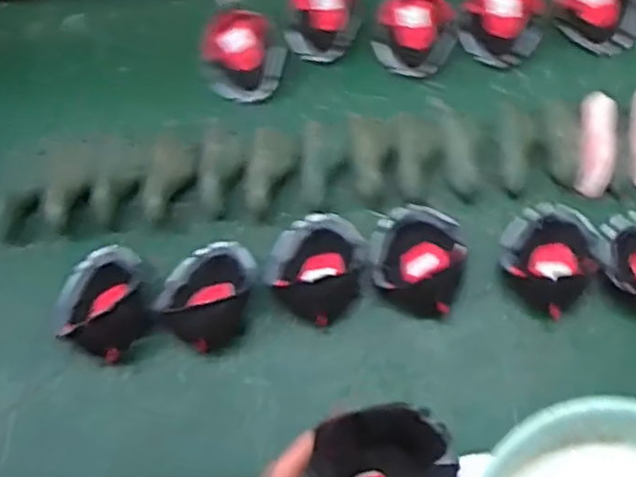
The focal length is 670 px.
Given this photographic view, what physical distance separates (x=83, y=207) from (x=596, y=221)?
67.8cm

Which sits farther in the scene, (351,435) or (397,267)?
(397,267)

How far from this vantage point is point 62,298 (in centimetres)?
89.1

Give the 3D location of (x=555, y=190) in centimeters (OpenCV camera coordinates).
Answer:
(33.1, -6.5, 88.7)

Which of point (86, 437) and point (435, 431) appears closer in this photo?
point (435, 431)

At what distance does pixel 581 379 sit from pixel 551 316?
0.086 metres

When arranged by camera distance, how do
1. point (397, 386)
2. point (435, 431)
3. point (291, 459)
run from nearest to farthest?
1. point (291, 459)
2. point (435, 431)
3. point (397, 386)

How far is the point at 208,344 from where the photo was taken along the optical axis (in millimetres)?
850

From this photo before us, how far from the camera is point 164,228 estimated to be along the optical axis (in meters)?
0.911

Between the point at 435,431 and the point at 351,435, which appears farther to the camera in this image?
the point at 435,431

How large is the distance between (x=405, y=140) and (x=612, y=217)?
29.8 centimetres

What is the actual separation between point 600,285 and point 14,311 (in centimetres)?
73.2

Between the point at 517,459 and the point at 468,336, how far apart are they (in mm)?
211

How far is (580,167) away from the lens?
875 millimetres

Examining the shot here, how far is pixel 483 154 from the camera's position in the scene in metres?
0.905

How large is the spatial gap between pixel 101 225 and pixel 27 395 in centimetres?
22.5

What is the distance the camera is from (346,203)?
0.900m

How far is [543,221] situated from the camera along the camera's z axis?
34.03 inches

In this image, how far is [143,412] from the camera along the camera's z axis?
0.861m

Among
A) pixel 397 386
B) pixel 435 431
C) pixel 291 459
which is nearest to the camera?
pixel 291 459

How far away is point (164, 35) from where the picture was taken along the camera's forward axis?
3.540ft

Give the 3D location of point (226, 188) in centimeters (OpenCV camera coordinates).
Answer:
(-11.4, -6.5, 92.8)

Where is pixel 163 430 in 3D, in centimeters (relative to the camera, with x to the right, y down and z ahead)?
(-18.0, 23.4, 85.3)
